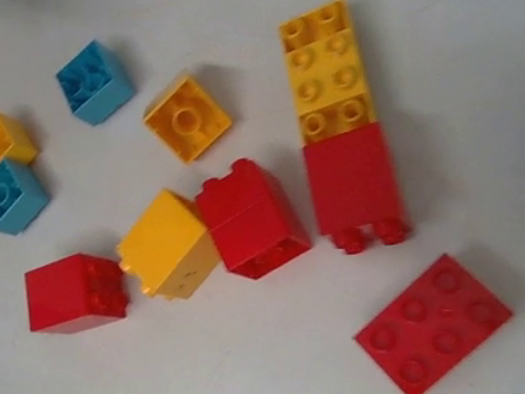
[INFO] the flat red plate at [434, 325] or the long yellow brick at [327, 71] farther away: long yellow brick
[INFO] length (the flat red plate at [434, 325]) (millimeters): 47
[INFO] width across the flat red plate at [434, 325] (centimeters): 3
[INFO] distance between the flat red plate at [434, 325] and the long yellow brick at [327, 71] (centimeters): 12
